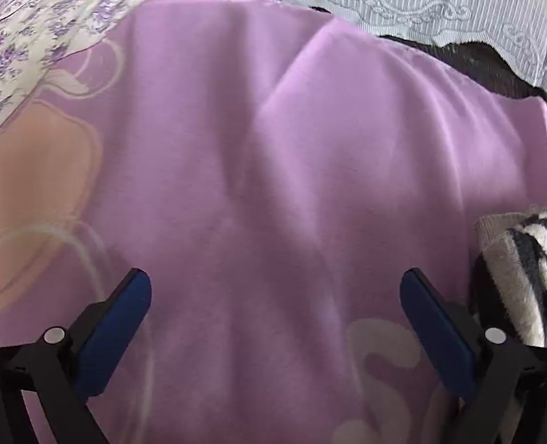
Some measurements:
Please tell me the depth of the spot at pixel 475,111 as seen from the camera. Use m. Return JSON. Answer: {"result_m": 0.221}
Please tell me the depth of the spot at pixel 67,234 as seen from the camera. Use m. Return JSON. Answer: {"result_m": 0.132}
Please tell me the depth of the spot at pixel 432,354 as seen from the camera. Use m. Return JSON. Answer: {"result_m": 0.082}
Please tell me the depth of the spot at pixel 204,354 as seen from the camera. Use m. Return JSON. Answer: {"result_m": 0.114}
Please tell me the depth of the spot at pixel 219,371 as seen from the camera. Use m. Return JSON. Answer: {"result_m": 0.111}
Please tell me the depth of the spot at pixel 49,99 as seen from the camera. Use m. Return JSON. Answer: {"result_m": 0.186}
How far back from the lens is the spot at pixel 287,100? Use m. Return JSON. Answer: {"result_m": 0.183}
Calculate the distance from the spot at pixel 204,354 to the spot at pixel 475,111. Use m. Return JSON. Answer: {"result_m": 0.284}
